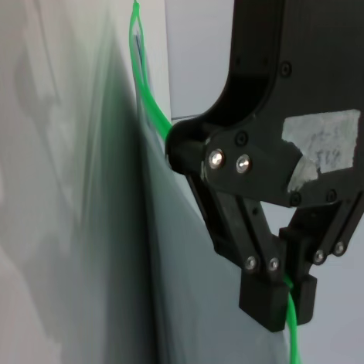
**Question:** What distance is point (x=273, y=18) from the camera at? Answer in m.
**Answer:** 0.103 m

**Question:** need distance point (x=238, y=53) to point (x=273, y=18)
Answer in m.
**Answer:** 0.013 m

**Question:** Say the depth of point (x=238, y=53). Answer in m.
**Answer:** 0.114 m

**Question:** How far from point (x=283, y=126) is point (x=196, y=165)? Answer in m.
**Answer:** 0.022 m

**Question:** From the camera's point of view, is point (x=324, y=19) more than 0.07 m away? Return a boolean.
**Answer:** True

